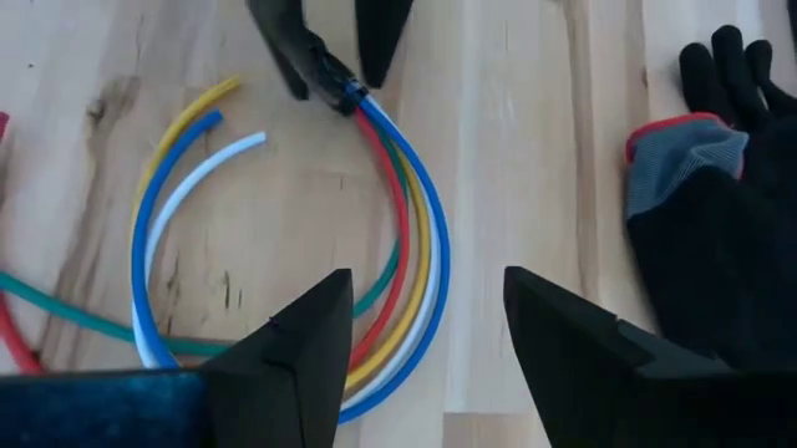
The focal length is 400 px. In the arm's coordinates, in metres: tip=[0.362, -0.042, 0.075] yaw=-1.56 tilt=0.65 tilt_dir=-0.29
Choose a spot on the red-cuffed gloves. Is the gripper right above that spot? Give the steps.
Red-cuffed gloves: at (710, 213)
Where the gripper would land: (379, 306)
Offset right in the picture ≈ 0.171 m
Offset up in the picture ≈ 0.048 m
Picture right, in the arm's axes = (cos(yaw), sin(yaw)) = (cos(-1.56), sin(-1.56)) = (0.011, -1.000)
Picture up, in the arm's axes = (-sin(yaw), cos(yaw)) = (1.000, 0.011)
Move = offset right * picture right + offset up * picture up = 0.171 * (0.011, -1.000) + 0.048 * (1.000, 0.011) = (0.050, -0.170) m
New position = tip + move = (0.362, -0.042) + (0.050, -0.170) = (0.412, -0.212) m
Length of the move = sqrt(0.050^2 + (-0.170)^2) = 0.177 m
Lined up (within 0.02 m)? 0.177 >= 0.02, so no
